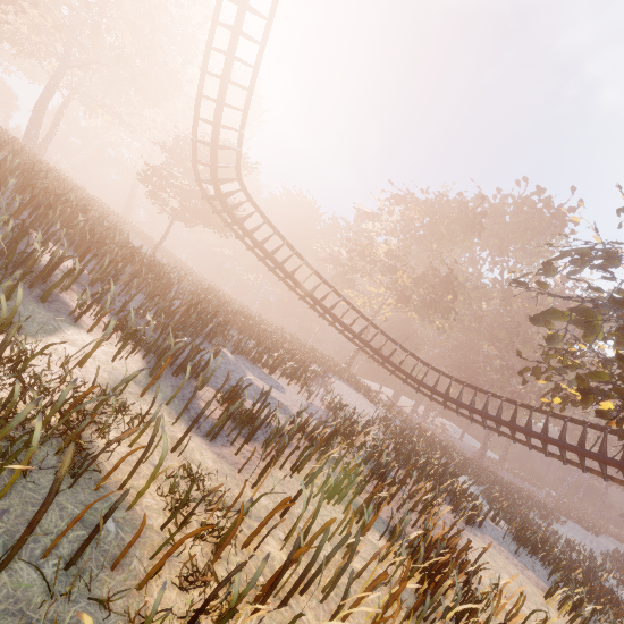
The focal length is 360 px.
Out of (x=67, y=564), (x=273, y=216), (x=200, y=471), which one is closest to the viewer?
(x=67, y=564)

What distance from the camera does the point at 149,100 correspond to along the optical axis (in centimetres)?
3916

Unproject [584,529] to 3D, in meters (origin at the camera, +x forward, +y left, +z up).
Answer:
(49.39, -38.30, -30.61)

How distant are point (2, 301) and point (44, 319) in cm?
205

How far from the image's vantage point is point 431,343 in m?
59.7

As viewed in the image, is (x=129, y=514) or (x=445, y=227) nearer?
(x=129, y=514)

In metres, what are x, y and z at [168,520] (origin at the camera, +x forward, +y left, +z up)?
(4.47, 1.81, -2.64)

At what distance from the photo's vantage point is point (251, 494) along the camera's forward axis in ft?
21.6

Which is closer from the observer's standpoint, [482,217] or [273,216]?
[482,217]

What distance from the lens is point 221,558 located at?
4.69m

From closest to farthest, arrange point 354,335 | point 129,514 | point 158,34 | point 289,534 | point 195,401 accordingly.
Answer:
point 129,514
point 289,534
point 195,401
point 354,335
point 158,34

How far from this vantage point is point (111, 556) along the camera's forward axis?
3.72m

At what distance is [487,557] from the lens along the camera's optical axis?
1278 centimetres

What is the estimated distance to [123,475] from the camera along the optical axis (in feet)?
15.9

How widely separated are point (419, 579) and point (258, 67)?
19.4 m

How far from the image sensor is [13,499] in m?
3.56

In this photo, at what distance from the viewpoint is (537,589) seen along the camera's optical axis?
1319 cm

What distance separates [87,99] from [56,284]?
1906 inches

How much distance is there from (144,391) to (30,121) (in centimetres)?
3556

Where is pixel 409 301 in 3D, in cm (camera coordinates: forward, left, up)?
(3926, -1047, 105)

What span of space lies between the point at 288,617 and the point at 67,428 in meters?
3.81

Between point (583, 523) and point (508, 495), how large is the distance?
1084 inches

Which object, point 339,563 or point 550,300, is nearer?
point 339,563
